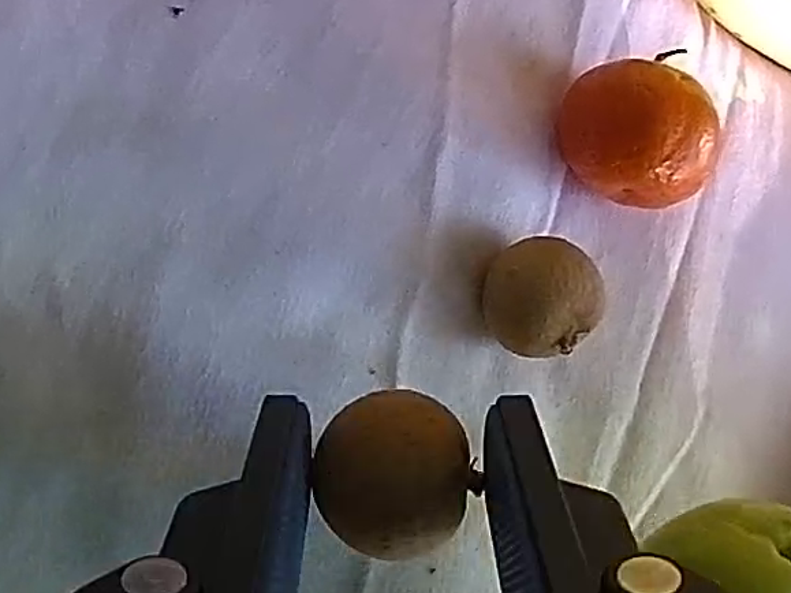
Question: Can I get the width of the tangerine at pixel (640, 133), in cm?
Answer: 3.7

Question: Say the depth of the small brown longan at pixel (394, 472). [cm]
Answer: 11.2

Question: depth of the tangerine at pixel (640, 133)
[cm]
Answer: 17.3

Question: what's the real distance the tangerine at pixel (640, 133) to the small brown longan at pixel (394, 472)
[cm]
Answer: 9.6

